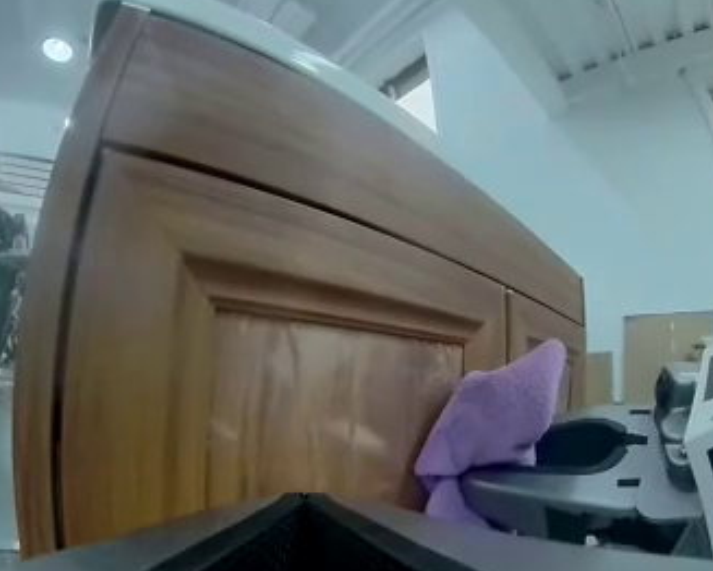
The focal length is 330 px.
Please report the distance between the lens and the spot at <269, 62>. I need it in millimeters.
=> 144 mm from the camera.
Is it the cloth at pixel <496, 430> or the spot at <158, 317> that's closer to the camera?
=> The spot at <158, 317> is nearer the lens.
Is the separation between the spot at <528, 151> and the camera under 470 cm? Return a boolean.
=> True
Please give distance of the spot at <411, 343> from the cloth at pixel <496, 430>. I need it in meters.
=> approx 0.066 m
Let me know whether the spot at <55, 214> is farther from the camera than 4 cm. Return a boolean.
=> True
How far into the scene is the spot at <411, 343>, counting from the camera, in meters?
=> Estimated at 0.188 m.
